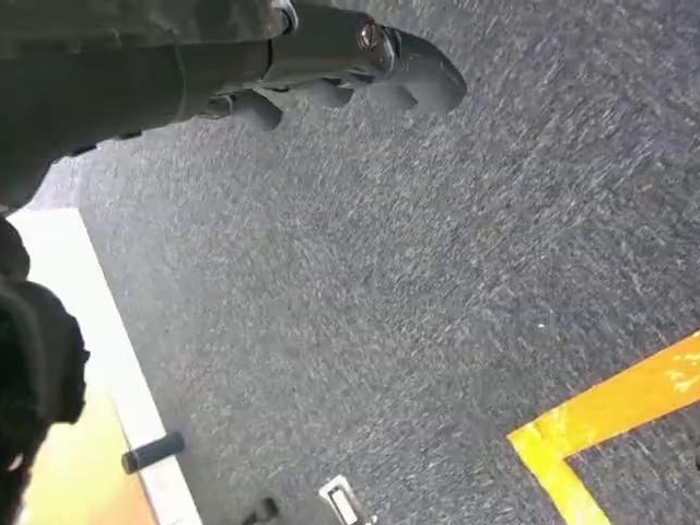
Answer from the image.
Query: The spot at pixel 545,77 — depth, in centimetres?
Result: 54.4
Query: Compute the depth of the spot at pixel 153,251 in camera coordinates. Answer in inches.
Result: 51.8
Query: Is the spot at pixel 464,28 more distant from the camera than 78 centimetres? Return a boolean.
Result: False
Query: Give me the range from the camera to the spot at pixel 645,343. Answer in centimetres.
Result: 50.3
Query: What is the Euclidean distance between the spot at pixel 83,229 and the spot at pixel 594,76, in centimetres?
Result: 171.5
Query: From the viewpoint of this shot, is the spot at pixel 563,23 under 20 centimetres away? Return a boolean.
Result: False
